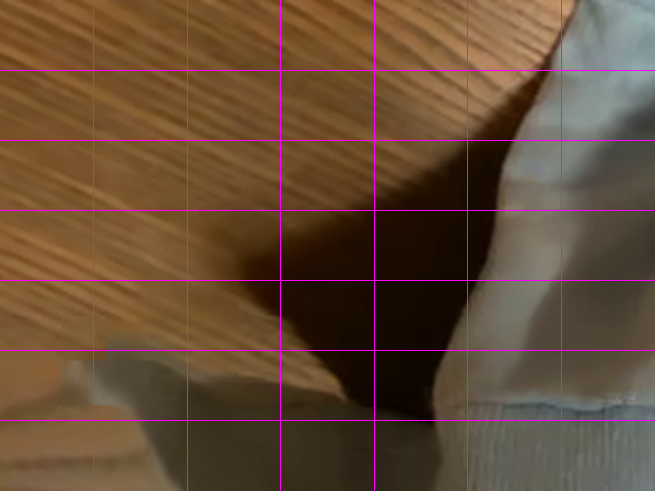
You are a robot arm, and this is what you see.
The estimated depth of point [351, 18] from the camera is 21 centimeters.
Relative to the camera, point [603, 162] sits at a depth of 21 centimeters.
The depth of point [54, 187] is 23 centimeters.
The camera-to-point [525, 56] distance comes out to 21 centimeters.
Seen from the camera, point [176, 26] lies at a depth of 22 centimeters.
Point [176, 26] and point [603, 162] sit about 10 centimeters from each other.
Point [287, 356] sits 23 centimeters from the camera.
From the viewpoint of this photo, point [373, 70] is 22 centimeters away.
